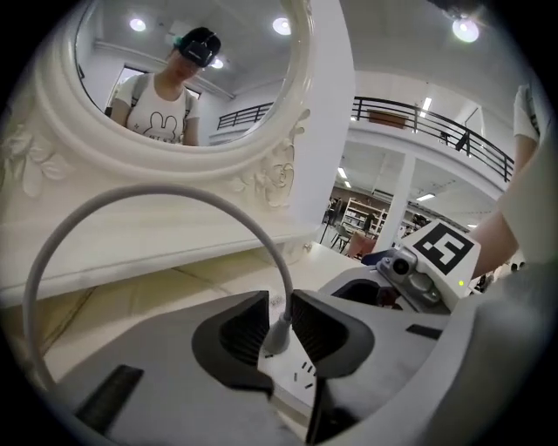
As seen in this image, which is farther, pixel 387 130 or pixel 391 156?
pixel 391 156

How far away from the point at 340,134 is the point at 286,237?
2.927 feet

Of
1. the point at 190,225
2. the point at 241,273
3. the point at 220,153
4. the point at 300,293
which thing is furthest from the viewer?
the point at 241,273

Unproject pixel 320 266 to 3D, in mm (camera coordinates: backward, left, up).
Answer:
(-338, -111, -120)

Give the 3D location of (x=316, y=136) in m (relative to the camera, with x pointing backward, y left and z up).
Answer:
(-0.446, -0.145, 0.336)

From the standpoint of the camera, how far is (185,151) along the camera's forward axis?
0.14 m

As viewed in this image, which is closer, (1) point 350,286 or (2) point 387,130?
(1) point 350,286

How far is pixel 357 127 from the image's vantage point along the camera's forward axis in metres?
2.13

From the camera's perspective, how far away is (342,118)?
2.168ft

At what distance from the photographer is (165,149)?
0.403ft

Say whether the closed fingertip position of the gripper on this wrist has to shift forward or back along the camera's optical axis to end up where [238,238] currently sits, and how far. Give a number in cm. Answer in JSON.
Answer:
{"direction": "forward", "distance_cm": 4.5}

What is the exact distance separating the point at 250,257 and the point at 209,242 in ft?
0.55

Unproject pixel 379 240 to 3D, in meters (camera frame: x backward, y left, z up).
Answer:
(-2.016, -1.797, -0.326)

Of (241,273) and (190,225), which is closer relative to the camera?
(190,225)

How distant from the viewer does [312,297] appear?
85 mm

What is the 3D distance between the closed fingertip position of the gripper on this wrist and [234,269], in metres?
0.15

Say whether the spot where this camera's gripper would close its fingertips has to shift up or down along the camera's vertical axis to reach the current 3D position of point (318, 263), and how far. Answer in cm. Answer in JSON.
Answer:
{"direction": "down", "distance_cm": 6.2}

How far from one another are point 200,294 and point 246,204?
20.0 centimetres

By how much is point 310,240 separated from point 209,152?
0.30 meters

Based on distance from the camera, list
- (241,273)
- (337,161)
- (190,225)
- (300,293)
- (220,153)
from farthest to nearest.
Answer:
1. (337,161)
2. (241,273)
3. (220,153)
4. (190,225)
5. (300,293)

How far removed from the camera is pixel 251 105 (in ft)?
10.10

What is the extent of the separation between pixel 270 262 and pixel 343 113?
3.258ft

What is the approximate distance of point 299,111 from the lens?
29.0cm

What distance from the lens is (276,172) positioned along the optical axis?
315mm

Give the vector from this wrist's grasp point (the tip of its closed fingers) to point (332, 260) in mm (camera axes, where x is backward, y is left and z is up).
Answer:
(-292, -165, -68)

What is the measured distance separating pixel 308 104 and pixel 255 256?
18.05 inches

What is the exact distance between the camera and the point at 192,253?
0.10m
